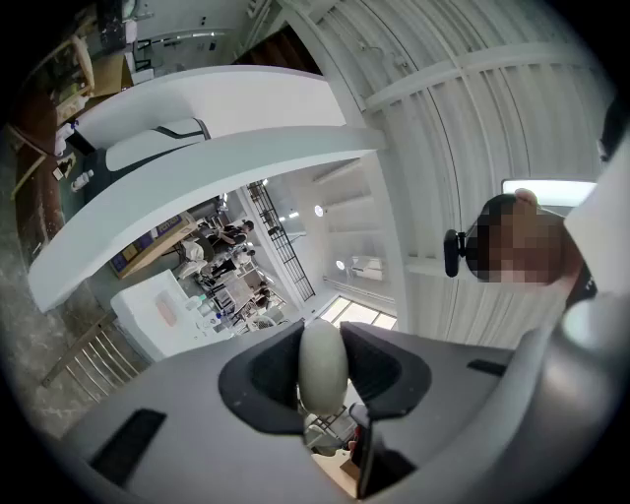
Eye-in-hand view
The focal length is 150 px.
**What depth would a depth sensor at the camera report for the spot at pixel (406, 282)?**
Roughly 1.81 m from the viewpoint.

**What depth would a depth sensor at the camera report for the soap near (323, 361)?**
Around 0.08 m.

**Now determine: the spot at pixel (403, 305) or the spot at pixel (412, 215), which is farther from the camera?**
The farther one is the spot at pixel (403, 305).

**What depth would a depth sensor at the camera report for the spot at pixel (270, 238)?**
Roughly 6.24 m.

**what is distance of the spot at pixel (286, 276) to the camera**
About 6.81 m from the camera.

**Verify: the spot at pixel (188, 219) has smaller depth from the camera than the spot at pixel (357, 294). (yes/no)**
Yes.

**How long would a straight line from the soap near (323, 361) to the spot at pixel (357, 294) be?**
That's roughly 7.02 m.

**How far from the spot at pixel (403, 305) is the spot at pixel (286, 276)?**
I get 5.50 m.

